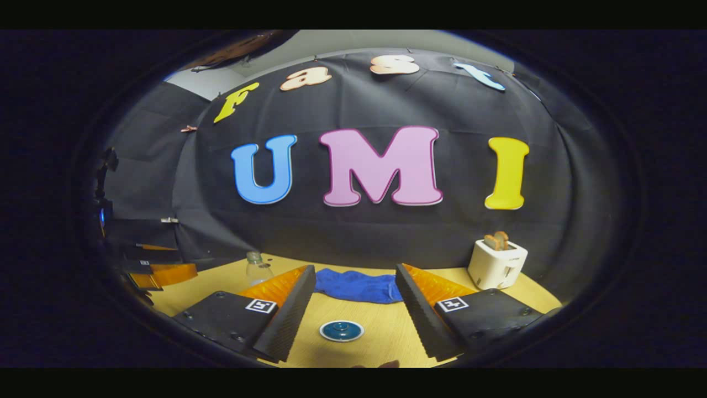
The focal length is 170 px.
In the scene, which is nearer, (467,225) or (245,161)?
(467,225)

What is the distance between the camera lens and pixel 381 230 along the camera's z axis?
52.5 cm

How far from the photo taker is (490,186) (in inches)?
16.15

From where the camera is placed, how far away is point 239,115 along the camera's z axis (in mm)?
507

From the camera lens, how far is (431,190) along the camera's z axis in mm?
458

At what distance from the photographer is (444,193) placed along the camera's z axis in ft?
1.488

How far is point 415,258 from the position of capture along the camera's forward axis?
1.752 feet

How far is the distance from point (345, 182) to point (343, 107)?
29.4 cm

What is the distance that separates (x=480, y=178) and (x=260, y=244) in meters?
0.932

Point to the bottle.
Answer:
(257, 268)

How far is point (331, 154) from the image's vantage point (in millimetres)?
480

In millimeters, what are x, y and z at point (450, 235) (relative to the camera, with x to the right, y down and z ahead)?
(323, 87, 485)

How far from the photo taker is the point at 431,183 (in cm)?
45.2

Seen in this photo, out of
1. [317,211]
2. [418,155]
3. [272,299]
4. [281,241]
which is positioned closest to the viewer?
[272,299]

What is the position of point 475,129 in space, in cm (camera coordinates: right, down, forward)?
(41.6, -32.3, 36.6)

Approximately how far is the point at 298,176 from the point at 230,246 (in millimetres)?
549

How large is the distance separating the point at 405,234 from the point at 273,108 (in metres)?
0.755

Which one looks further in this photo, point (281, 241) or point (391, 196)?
point (281, 241)
